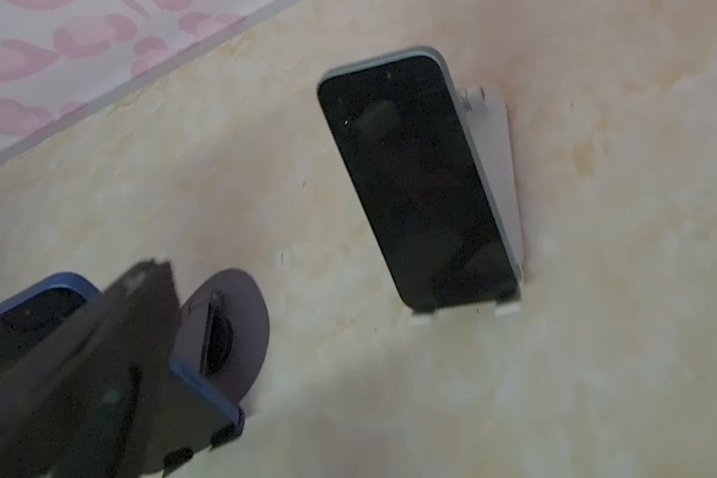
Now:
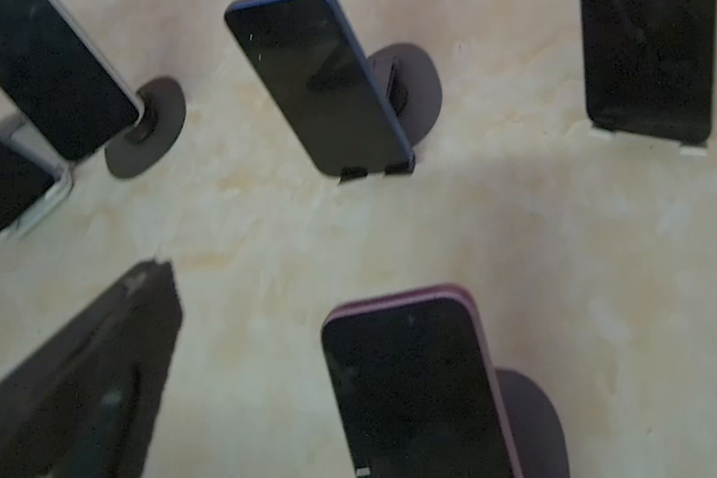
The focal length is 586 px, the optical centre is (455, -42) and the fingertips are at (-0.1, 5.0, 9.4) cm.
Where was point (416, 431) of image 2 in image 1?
out of view
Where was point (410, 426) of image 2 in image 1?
out of view
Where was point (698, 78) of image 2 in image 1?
[477, 238]
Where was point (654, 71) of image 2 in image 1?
[436, 242]
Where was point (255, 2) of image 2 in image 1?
out of view
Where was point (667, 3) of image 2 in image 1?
[430, 172]
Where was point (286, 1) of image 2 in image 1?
[25, 304]
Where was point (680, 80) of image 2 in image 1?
[461, 246]
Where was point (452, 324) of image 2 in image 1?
out of view
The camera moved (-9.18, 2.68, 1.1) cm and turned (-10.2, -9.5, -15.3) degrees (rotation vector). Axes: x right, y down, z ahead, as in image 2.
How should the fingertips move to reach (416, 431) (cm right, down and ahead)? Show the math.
In image 1: out of view, so can't triangulate
Depth by eye ≈ 25.0 cm
Right of the camera ≈ -1.7 cm
Down from the camera ≈ 18.9 cm
From the fingertips = (right, down, depth) - fingertips = (-1.7, 18.9, 25.0) - (-0.1, 5.0, 9.4) = (-1.6, 13.9, 15.6) cm
Would closing now pinch that exact spot? no
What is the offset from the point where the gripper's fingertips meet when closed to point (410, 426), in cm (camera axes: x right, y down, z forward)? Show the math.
In image 1: out of view, so can't triangulate
Depth by eye ≈ 25.0 cm
Right of the camera ≈ -1.9 cm
Down from the camera ≈ 18.7 cm
From the fingertips = (right, down, depth) - fingertips = (-1.9, 18.7, 25.0) - (-0.1, 5.0, 9.4) = (-1.8, 13.7, 15.6) cm
Would closing now pinch that exact spot? no
